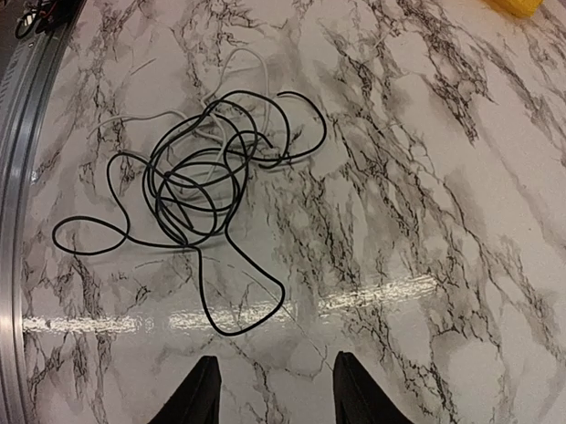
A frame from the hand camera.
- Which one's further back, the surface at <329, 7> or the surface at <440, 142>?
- My answer is the surface at <329, 7>.
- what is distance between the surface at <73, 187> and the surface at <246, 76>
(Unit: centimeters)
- My estimate is 17.1 centimeters.
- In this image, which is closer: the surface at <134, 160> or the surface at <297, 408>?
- Should be the surface at <297, 408>.
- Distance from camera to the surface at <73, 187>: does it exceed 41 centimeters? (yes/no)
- no
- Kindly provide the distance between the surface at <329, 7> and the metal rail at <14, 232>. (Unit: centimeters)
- Around 37.0 centimeters.
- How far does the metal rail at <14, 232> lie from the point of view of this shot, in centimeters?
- 21.6 centimeters from the camera.
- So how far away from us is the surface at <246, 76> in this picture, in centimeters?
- 23.9 centimeters, roughly.
